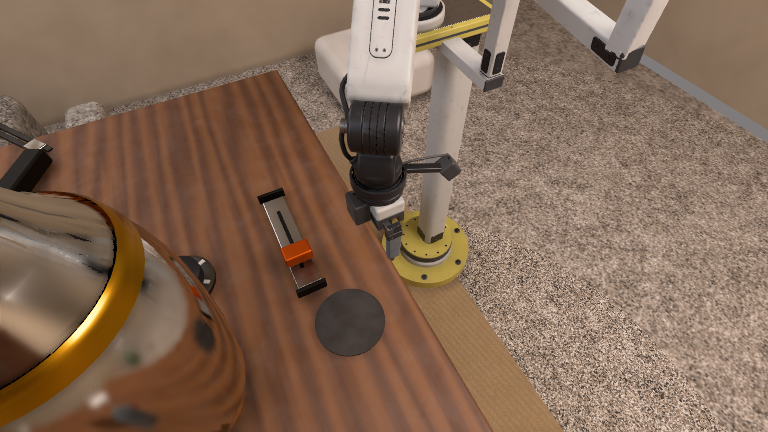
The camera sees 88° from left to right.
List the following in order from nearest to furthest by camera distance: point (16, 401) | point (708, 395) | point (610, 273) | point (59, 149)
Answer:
point (16, 401)
point (59, 149)
point (708, 395)
point (610, 273)

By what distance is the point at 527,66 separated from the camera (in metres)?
2.507

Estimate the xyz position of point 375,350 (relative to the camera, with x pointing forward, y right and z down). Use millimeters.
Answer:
(712, -15, 239)

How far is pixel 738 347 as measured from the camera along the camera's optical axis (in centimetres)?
144.3

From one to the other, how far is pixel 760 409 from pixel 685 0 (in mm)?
2119

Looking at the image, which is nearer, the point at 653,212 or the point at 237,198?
the point at 237,198

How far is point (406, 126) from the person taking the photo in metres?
2.182

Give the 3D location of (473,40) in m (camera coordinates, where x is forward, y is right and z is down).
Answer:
(0.927, 0.207, -0.405)

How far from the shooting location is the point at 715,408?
1324 millimetres

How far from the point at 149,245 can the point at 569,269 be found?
5.241 ft

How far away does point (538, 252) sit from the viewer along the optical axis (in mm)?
1692

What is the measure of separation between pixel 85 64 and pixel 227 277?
79.04 inches

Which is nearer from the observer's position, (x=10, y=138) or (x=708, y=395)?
(x=10, y=138)

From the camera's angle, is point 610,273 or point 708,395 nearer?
point 708,395

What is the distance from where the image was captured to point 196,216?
89.7 cm

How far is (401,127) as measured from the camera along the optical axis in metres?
0.411

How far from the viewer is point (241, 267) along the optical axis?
0.817m

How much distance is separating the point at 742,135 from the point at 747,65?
369mm

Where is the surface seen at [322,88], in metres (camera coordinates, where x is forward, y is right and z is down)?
(2.395, -0.367, -0.761)

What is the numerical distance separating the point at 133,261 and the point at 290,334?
16.11 inches

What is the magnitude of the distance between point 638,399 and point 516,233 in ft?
2.390

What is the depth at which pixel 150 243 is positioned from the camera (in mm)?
415

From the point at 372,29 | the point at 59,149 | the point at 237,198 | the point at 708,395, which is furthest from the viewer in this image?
the point at 708,395
